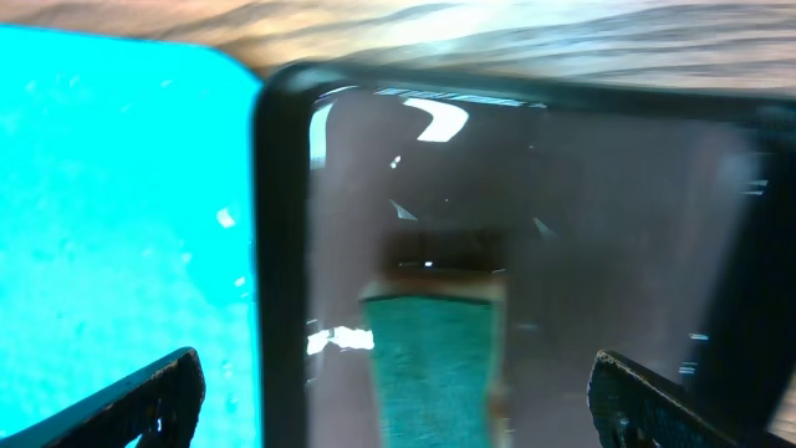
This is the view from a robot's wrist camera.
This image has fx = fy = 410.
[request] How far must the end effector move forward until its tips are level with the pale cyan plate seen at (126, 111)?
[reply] 0.127 meters
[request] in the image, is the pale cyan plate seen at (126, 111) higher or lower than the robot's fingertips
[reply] higher
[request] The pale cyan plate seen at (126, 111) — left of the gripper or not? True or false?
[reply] true
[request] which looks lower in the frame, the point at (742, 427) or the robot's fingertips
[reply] the point at (742, 427)
